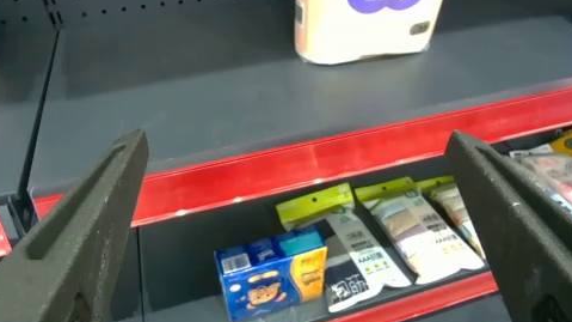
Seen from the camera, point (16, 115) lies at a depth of 36.8 cm.
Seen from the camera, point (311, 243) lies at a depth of 58.7 cm.
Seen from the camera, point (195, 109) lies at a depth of 37.1 cm.
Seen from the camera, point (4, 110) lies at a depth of 37.3 cm.
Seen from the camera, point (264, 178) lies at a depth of 33.8 cm.
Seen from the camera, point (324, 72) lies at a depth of 42.2 cm.
